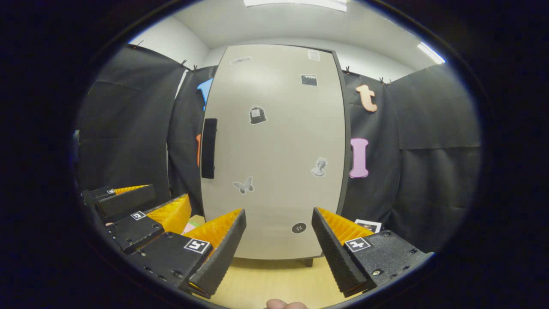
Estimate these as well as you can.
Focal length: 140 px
[INFO] less depth (the small picture card @ (x=369, y=225) vs the surface at (x=339, y=201)): the surface at (x=339, y=201)
[INFO] the surface at (x=257, y=73) distance from viewpoint: 263 mm
[INFO] depth of the surface at (x=251, y=204): 274 mm
[INFO] the surface at (x=165, y=212) z-depth: 87 mm
